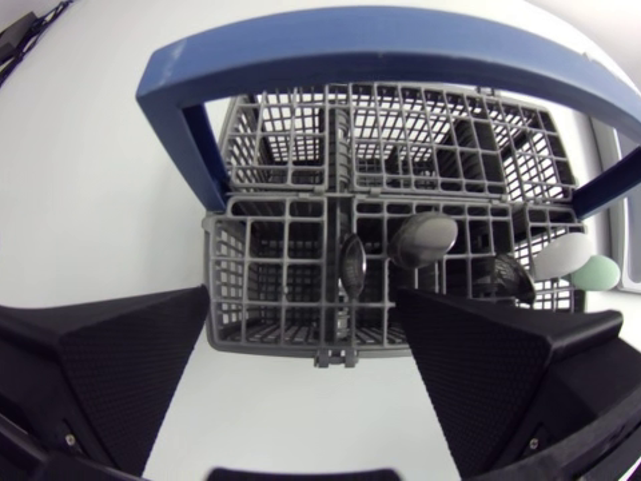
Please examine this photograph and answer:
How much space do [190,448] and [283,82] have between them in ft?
0.992

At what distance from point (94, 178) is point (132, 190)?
0.217 ft

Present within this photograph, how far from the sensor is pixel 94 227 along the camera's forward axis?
25.7 centimetres

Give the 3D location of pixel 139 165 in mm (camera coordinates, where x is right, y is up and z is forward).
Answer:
(-191, 77, 272)

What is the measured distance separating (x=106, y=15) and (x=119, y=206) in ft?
1.417

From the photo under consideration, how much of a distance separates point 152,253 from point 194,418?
16.0 cm

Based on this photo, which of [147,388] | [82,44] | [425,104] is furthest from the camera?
[82,44]

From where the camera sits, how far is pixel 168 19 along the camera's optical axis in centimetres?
32.2

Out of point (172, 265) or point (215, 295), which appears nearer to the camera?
point (215, 295)

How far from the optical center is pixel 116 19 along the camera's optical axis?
1.084 ft

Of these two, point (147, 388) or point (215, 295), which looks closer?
point (147, 388)

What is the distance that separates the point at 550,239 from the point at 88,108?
495 millimetres

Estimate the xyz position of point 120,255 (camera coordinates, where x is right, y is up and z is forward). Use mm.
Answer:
(-196, -19, 252)

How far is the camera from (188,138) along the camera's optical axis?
3.00 inches

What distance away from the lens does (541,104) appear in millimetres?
298

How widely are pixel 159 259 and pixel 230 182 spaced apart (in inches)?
6.68

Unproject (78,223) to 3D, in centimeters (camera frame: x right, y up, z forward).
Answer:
(-26.8, 1.3, 25.7)

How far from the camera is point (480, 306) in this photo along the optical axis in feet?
0.222

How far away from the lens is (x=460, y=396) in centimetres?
6.6

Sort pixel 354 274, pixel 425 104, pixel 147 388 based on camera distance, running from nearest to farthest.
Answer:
pixel 147 388 < pixel 354 274 < pixel 425 104

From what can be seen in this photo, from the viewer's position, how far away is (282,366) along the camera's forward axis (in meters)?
0.237

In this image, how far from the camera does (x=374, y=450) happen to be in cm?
22.1

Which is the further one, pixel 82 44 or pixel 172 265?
pixel 82 44
